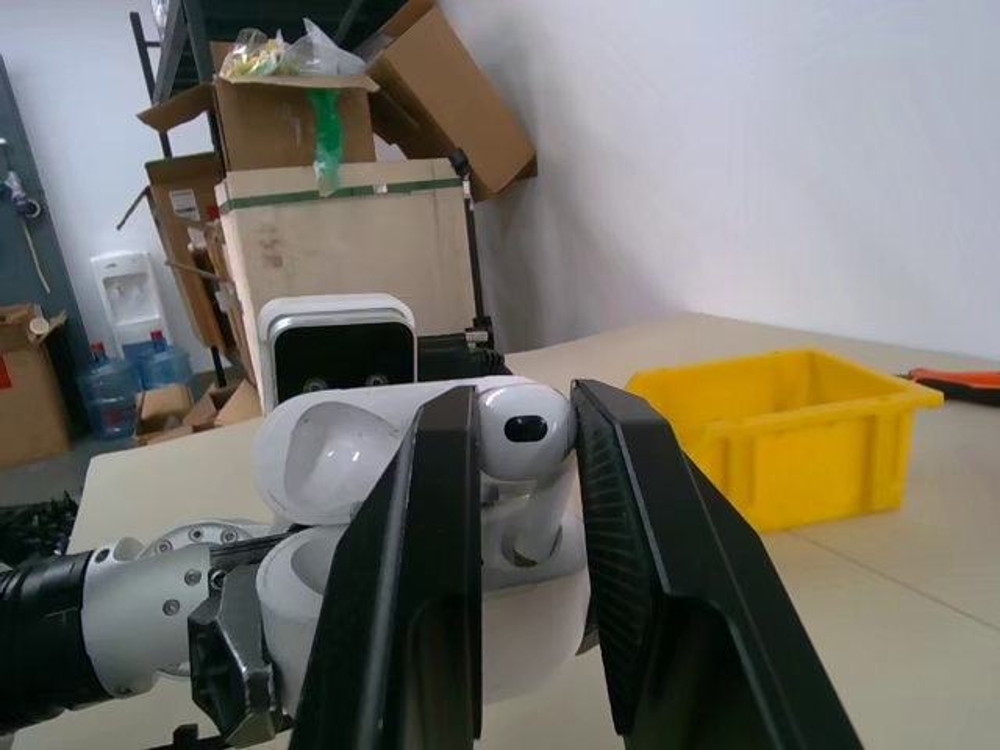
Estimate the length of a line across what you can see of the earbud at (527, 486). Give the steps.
Physical size ≈ 2.9 cm
Opposite edges: (527, 383), (527, 563)
Size in the image = 563 − 383 = 180 px
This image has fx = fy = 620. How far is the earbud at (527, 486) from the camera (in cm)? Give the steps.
Distance = focal length × physical size / size in the image = 620 × 2.9 / 180 = 10.0 cm
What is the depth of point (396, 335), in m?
0.199
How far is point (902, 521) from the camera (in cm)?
38.8
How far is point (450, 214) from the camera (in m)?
1.063
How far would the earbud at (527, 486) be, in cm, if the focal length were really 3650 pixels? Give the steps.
Distance = focal length × physical size / size in the image = 3650 × 2.9 / 180 = 58.8 cm
